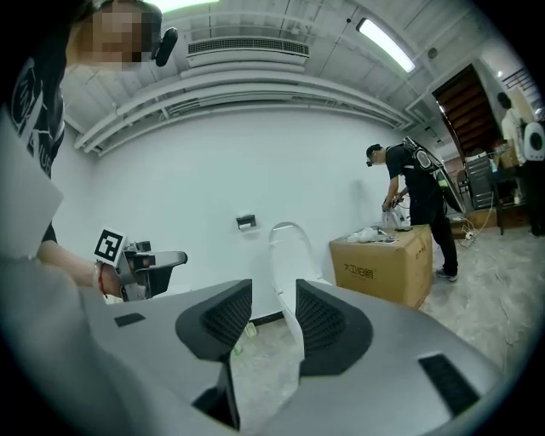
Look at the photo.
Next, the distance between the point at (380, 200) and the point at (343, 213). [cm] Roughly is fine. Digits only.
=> 82
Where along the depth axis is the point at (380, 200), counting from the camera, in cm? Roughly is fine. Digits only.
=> 162
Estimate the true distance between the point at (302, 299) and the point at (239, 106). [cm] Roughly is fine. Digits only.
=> 201
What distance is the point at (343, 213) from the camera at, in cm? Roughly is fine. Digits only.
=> 144
